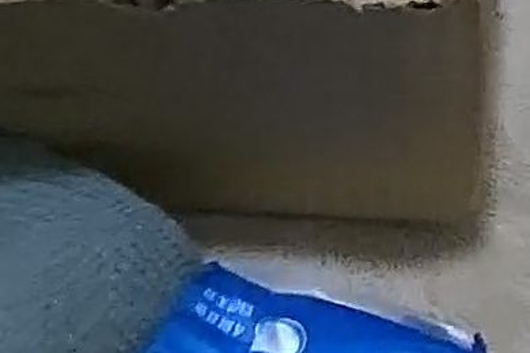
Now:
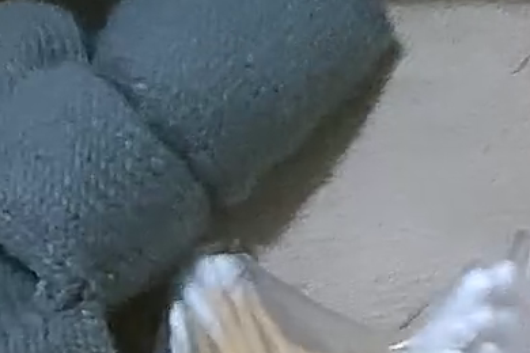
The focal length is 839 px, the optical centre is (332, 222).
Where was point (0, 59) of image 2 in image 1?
out of view
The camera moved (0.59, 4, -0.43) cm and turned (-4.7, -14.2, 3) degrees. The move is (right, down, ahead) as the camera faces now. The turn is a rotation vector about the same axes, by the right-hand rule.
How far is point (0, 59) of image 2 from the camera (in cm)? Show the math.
Match in image 1: out of view, so can't triangulate
Estimated depth ≈ 14.9 cm
